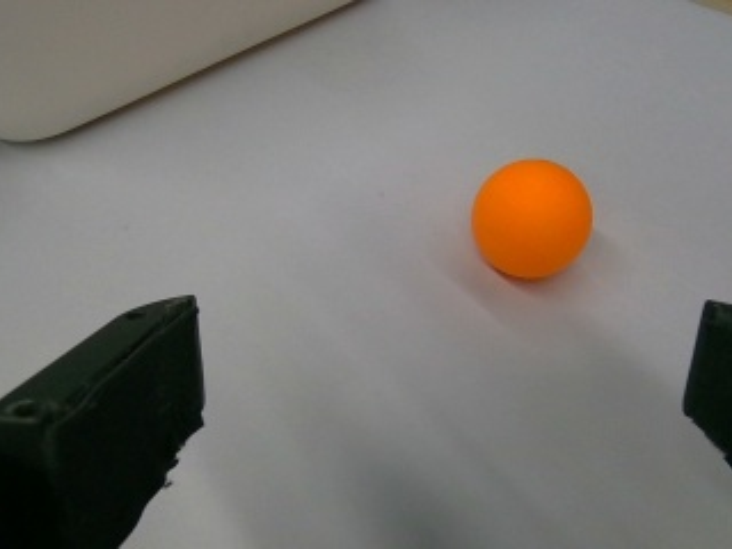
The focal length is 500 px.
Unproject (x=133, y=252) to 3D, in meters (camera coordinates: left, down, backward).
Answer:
(0.091, -0.009, -0.200)

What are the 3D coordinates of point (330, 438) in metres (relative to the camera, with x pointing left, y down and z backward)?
(0.010, 0.049, -0.149)

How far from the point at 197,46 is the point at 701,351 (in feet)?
0.83

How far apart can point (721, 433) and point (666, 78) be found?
0.730 ft

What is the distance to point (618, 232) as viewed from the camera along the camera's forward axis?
185 mm

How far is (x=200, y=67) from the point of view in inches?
10.15

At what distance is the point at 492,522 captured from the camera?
131 millimetres

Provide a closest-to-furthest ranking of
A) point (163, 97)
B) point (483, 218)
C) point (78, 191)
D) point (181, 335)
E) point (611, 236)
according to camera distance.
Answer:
point (181, 335), point (483, 218), point (611, 236), point (78, 191), point (163, 97)

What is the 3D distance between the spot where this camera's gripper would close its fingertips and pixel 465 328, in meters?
0.06

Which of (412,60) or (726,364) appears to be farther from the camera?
(412,60)

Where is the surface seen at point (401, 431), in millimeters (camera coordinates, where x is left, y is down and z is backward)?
(-11, 47, -148)

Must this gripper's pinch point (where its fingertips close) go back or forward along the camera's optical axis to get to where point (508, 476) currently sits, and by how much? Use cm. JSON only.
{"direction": "forward", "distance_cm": 2.6}

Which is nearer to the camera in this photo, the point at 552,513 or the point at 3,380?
the point at 552,513

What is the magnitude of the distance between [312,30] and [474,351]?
0.22m

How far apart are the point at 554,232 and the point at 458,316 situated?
0.04 meters

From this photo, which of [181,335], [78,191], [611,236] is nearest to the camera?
[181,335]

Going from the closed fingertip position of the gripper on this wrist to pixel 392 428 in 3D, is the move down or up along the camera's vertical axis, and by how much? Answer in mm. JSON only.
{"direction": "down", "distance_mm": 40}

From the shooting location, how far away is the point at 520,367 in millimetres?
156

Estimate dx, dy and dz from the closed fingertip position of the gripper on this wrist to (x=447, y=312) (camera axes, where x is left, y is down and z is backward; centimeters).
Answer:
(-1.3, 0.7, -5.9)

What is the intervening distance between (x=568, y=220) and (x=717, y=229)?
0.244 feet

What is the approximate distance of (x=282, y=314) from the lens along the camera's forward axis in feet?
0.58

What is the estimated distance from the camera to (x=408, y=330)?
16.8cm

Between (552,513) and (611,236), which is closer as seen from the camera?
(552,513)

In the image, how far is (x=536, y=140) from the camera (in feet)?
0.72

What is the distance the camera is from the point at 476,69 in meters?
0.26

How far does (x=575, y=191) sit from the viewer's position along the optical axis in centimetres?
15.6

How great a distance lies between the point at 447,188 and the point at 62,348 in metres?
0.15
